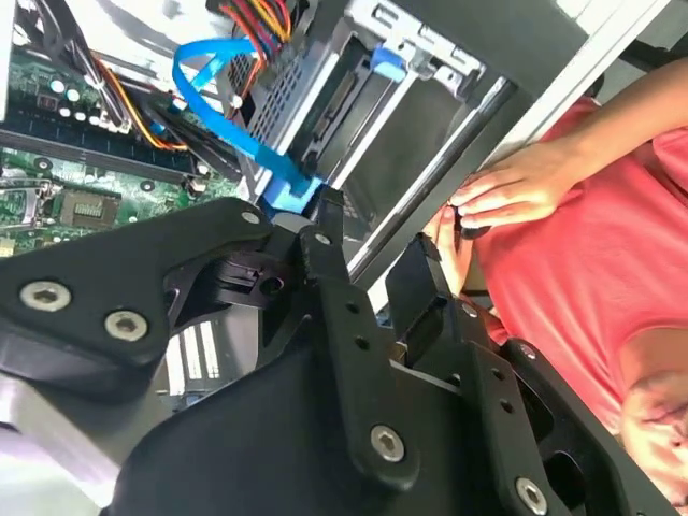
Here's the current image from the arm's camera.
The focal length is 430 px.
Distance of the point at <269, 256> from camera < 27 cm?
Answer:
Yes.
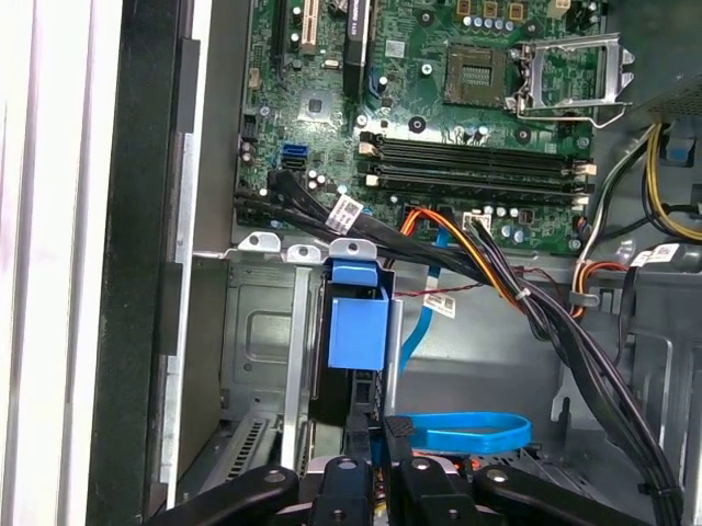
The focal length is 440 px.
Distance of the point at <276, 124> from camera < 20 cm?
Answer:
No.
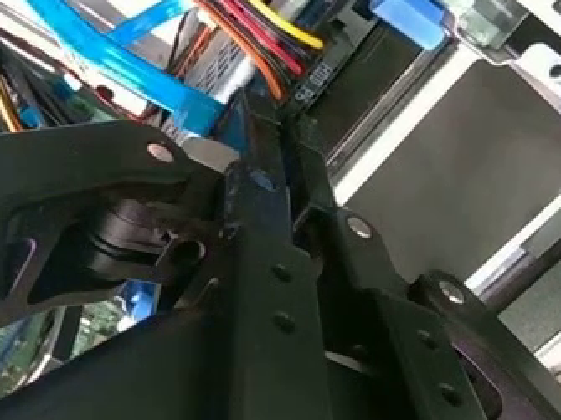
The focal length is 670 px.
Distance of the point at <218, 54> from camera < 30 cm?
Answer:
Yes.
